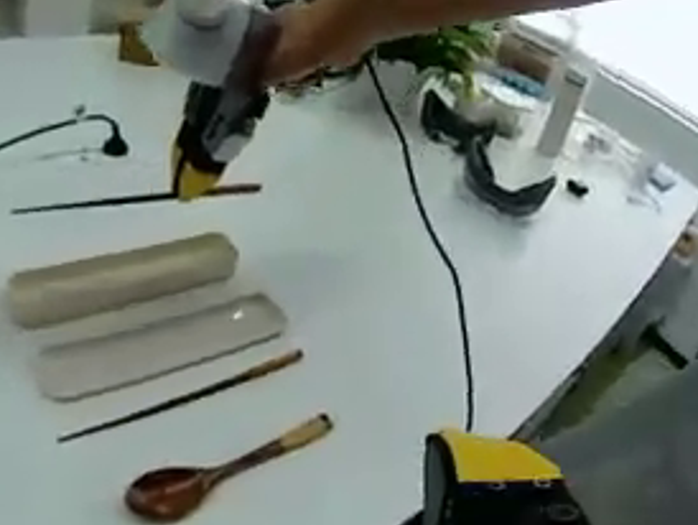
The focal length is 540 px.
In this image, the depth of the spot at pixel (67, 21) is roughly 2.672 meters.
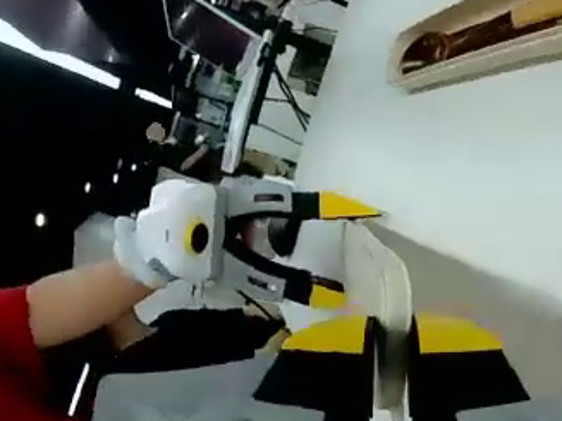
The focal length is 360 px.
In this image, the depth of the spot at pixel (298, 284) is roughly 0.294 meters.
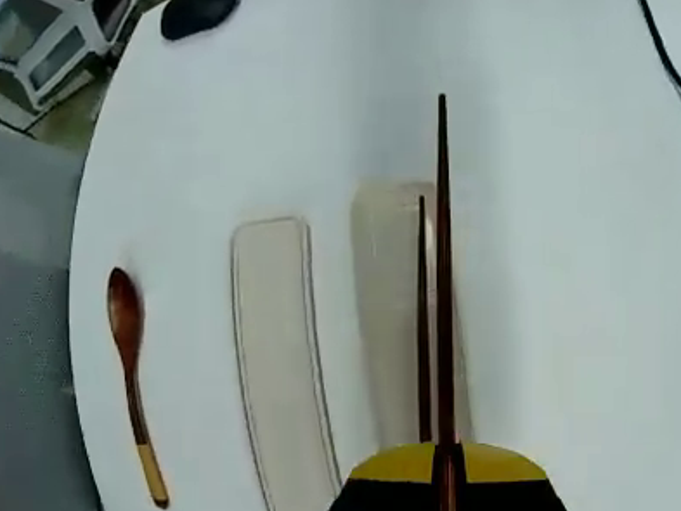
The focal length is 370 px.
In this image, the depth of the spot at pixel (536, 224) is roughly 0.192 meters.
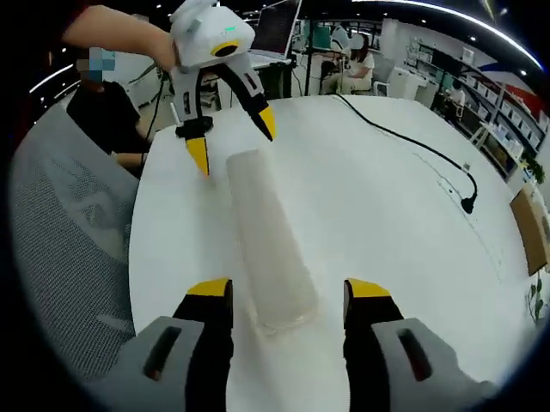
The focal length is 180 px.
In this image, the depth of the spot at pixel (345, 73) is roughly 1.757 meters.
